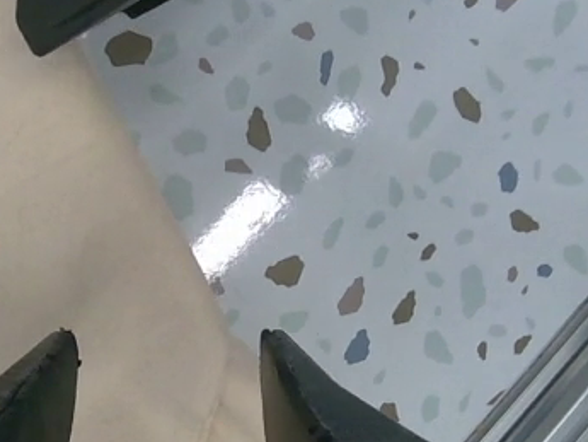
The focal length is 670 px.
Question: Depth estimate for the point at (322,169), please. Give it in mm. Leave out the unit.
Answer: 330

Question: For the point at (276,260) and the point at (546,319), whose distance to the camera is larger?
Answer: point at (546,319)

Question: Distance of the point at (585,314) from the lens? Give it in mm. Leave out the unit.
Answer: 397

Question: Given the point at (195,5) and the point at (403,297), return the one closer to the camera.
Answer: point at (195,5)

